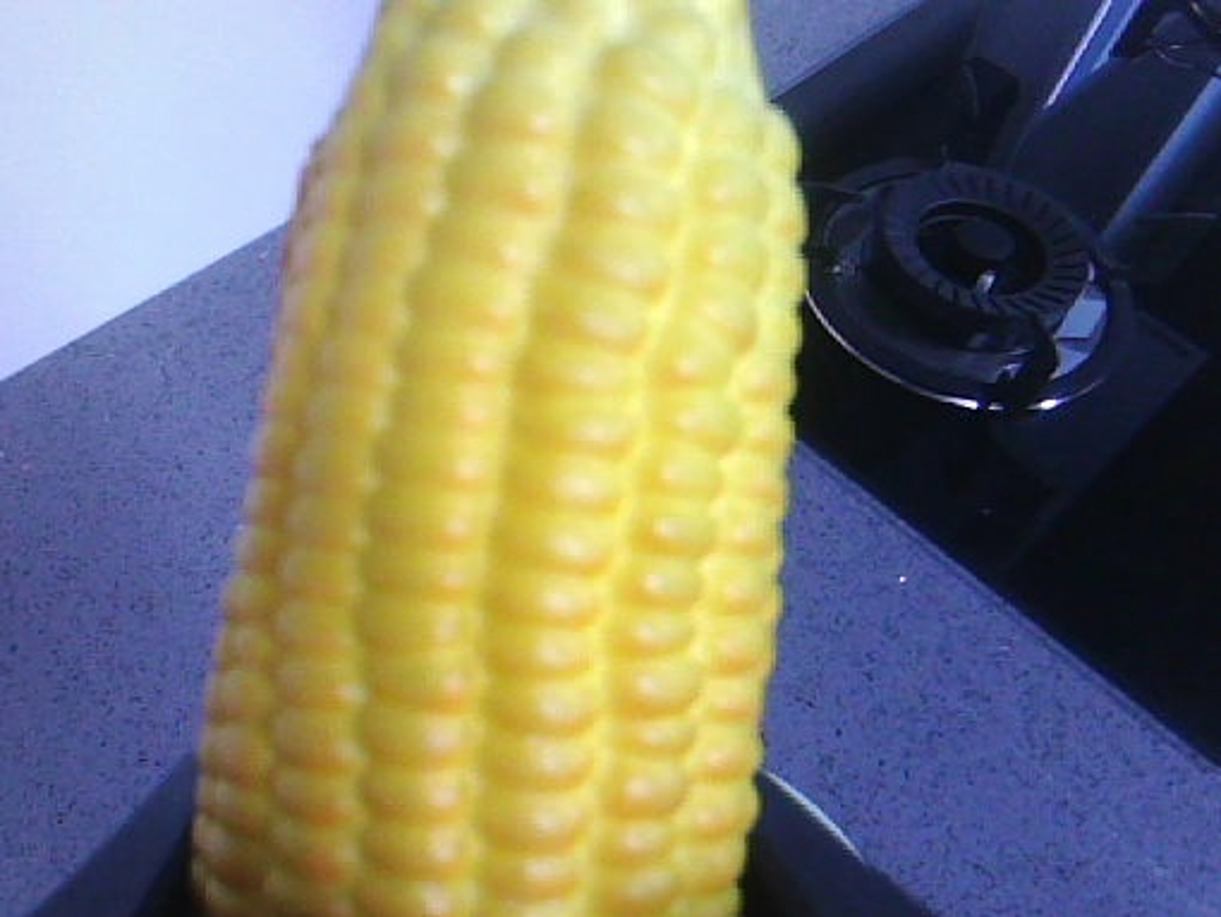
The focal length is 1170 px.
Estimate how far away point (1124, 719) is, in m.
0.514
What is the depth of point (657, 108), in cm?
8.1
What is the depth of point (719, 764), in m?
0.089
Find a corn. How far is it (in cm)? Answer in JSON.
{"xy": [475, 803], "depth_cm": 8.1}
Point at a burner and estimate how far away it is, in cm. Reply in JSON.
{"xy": [954, 276], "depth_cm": 60.8}
